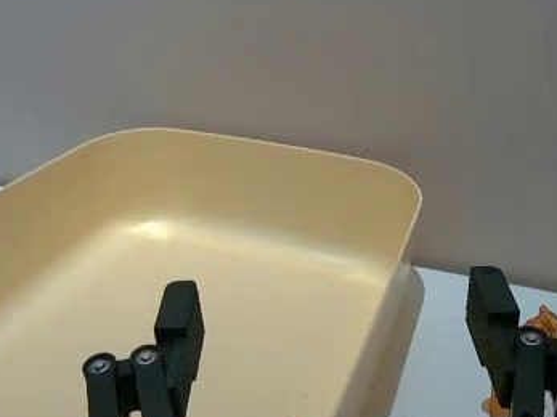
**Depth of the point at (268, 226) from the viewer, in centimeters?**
47.1

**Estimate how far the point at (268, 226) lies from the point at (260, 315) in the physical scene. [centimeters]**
7.9

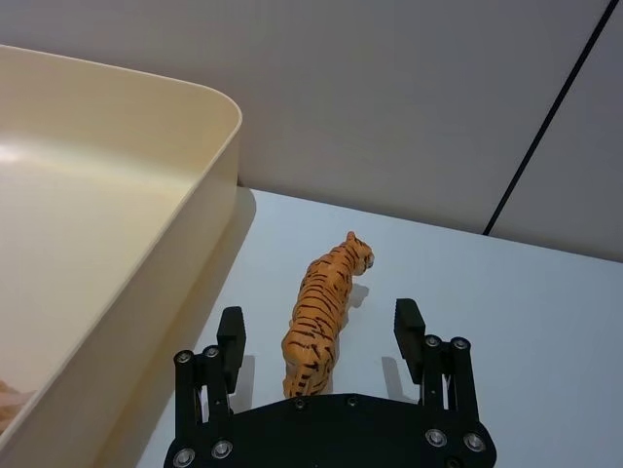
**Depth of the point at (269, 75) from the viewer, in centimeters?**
27.0

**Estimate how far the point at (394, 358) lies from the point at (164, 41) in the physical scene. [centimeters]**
26.0

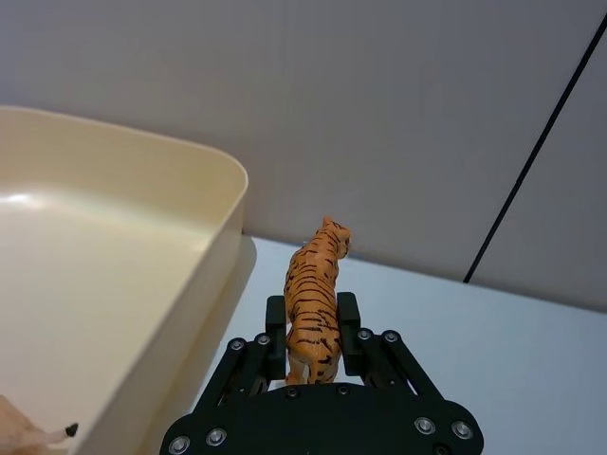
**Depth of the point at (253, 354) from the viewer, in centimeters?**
14.1

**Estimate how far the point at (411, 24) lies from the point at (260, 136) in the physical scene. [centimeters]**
13.3

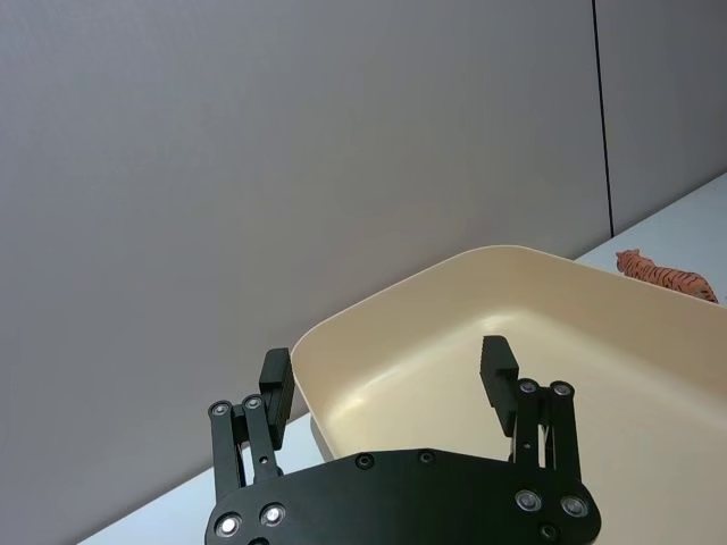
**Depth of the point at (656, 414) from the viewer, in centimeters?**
30.7

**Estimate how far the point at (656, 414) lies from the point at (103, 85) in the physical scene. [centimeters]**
42.5

